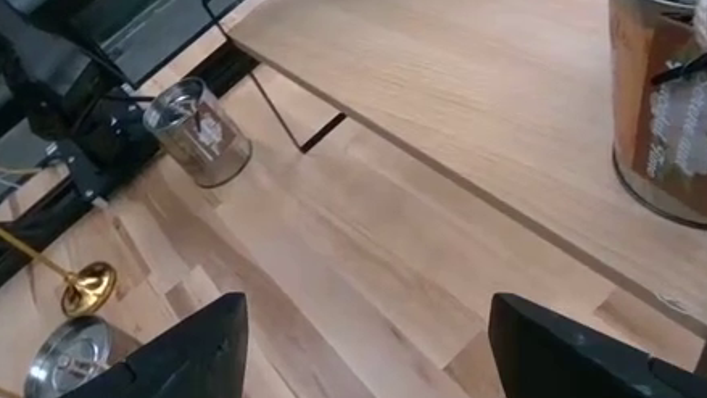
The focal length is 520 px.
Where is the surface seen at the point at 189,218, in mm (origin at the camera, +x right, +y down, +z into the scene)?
(-176, 21, 550)

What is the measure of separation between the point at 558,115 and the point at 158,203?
47.1cm

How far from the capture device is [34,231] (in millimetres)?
618

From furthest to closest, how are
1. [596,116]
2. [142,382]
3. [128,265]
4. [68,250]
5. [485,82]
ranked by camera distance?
1. [68,250]
2. [128,265]
3. [485,82]
4. [596,116]
5. [142,382]

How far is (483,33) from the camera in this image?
30.4cm

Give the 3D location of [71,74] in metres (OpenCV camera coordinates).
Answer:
(-0.304, -0.134, 0.552)

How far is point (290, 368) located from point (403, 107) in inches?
8.53

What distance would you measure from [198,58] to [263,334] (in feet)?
1.632

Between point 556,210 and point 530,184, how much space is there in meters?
0.018

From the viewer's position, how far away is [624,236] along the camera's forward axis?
0.645 feet

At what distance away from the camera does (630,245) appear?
193mm

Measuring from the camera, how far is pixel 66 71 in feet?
1.795

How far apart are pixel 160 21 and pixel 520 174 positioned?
3671 mm

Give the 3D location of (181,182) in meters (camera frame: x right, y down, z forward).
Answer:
(-0.200, -0.018, 0.596)

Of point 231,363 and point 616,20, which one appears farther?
point 616,20

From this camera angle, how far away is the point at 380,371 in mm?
360

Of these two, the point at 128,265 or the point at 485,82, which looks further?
the point at 128,265

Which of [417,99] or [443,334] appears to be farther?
[443,334]

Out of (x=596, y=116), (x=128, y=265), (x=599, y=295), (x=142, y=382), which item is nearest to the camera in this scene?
(x=142, y=382)

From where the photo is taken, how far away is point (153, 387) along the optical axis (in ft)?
0.208

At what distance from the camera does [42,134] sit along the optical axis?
58.6cm

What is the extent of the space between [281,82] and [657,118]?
53.3 cm

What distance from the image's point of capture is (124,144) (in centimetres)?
64.8
